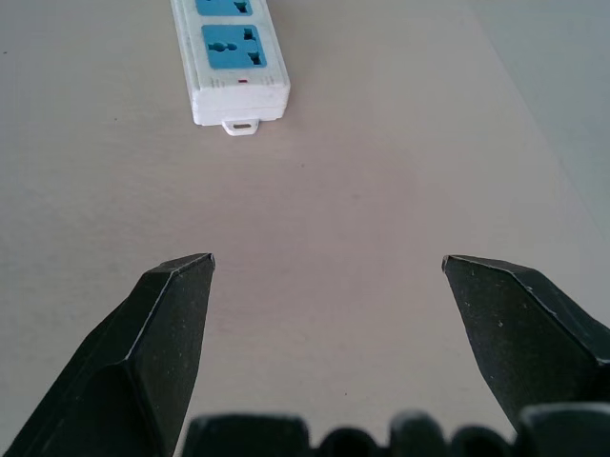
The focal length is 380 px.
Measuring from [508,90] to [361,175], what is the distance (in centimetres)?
17.2

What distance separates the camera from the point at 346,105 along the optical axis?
0.27 meters

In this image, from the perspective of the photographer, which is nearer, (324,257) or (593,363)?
(593,363)

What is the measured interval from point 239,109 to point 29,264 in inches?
5.25

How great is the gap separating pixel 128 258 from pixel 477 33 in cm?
34.3

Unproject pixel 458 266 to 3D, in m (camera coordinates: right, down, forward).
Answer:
(0.041, 0.010, 0.096)

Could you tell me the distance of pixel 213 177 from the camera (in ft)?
0.73

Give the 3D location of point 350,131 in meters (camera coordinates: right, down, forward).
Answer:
(0.034, -0.066, 0.258)

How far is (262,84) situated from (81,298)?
0.14 metres

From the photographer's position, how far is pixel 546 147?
11.82 inches

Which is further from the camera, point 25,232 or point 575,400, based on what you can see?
point 25,232

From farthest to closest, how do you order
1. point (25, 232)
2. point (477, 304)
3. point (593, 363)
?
point (25, 232) > point (477, 304) > point (593, 363)

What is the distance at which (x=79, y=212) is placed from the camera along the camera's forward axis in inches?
7.91

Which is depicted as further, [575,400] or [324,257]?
[324,257]

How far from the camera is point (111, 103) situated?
229mm

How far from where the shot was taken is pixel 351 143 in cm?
25.4

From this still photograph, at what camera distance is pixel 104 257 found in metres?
0.20

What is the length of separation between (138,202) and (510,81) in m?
0.31

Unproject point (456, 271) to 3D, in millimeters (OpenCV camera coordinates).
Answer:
(41, 12, 98)

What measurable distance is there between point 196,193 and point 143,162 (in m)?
0.04

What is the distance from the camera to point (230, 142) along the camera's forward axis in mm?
234

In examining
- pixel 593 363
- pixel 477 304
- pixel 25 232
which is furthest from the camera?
pixel 25 232

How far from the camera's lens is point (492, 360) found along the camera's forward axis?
8.1 cm
